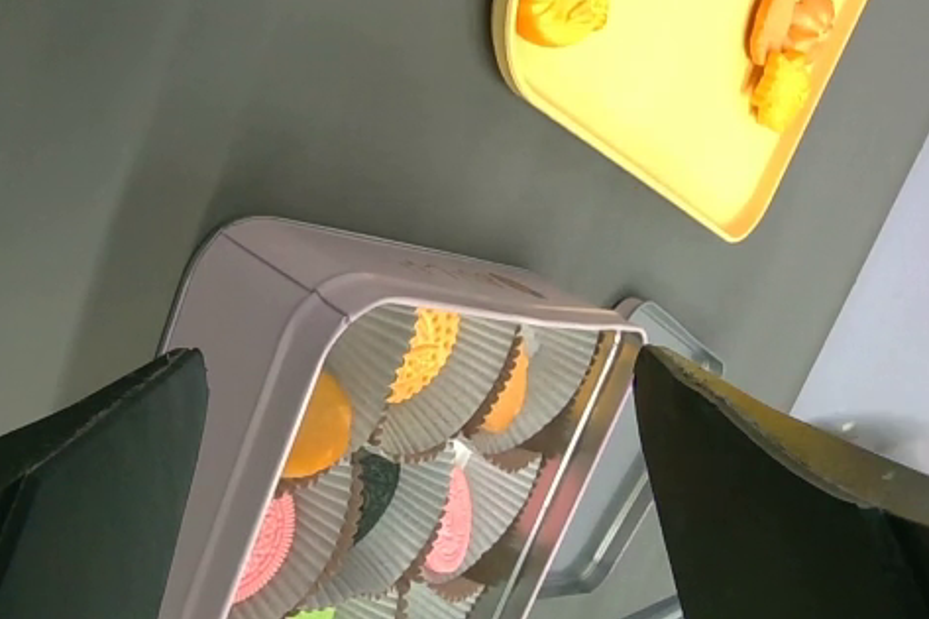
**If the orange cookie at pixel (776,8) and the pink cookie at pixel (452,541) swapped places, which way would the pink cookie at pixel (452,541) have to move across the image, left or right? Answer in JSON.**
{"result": "right"}

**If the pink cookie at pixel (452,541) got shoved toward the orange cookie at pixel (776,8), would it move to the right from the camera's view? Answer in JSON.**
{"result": "yes"}

